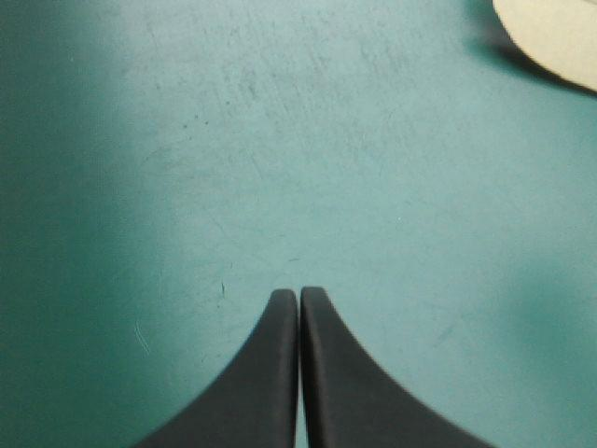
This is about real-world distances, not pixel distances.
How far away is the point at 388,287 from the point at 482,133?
179 millimetres

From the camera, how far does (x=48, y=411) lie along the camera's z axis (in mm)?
245

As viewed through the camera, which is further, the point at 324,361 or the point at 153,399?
the point at 153,399

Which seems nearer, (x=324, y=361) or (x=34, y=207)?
(x=324, y=361)

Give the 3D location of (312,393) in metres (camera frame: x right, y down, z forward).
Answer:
(0.003, 0.034, 0.083)

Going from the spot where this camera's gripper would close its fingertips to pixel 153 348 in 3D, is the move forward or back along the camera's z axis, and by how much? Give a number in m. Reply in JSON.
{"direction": "forward", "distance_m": 0.149}

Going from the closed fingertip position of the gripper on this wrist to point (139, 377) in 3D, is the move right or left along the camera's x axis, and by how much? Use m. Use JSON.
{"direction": "left", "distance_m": 0.088}

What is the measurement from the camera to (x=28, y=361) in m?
0.26

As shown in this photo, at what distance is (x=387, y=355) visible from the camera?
0.28 meters

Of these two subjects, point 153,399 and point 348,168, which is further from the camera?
point 348,168

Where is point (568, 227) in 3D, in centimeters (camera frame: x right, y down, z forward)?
(21.0, 2.0, 35.8)

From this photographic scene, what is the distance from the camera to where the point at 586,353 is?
30.3cm

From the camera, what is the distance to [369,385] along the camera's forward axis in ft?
0.24

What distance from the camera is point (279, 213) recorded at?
1.084ft

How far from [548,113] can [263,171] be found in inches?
10.82

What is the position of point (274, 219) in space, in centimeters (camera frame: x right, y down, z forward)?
(-1.4, 1.3, 32.7)

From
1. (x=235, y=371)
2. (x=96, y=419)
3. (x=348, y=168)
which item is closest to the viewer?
(x=235, y=371)

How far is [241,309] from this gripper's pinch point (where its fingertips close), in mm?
176

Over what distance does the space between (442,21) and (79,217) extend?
1.299 ft

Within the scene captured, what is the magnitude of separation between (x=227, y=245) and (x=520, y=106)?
11.89 inches

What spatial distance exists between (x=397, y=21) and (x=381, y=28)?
23 millimetres

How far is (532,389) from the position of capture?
285mm

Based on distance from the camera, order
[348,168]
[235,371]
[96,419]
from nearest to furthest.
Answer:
[235,371] → [96,419] → [348,168]

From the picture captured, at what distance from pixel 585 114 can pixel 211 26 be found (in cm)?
35.7

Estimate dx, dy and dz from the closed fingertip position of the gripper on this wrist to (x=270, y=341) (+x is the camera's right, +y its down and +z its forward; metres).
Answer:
(-0.006, -0.005, -0.031)

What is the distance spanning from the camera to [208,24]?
0.43 metres

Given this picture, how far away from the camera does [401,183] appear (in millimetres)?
360
